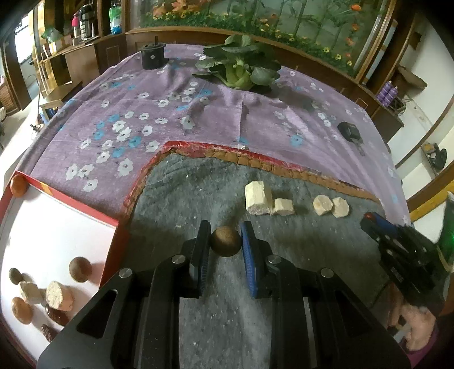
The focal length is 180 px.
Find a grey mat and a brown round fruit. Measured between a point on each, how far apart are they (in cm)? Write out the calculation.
Grey mat: at (176, 204), depth ≈ 17.6 cm
Brown round fruit: at (225, 241), depth ≈ 11.0 cm
Offset across the image ≈ 5.4 cm
Depth offset = 17.6 − 11.0 = 6.6 cm
Straight-line distance = √(offset across the image² + depth offset²) = √(5.4² + 6.6²) = 8.5 cm
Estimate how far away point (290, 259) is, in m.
0.166
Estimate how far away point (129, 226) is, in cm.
15.3
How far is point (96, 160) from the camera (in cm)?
19.1
